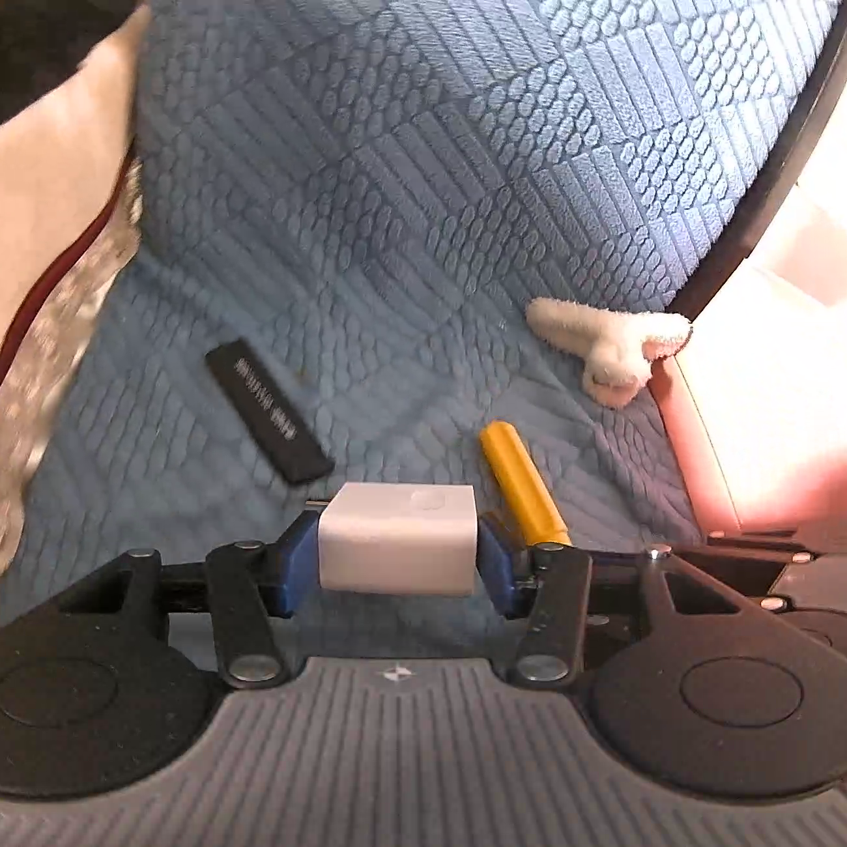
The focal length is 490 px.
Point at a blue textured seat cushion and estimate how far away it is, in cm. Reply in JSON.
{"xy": [401, 196], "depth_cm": 25.0}
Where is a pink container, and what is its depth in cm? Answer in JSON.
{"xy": [773, 450], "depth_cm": 21.8}
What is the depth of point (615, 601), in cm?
9.3
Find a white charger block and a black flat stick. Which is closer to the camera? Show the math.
White charger block: pixel (399, 536), depth ≈ 13.5 cm
Black flat stick: pixel (268, 411), depth ≈ 22.1 cm
Comparison: 13.5 < 22.1
Answer: white charger block
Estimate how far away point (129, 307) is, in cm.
23.4
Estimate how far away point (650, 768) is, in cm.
3.9
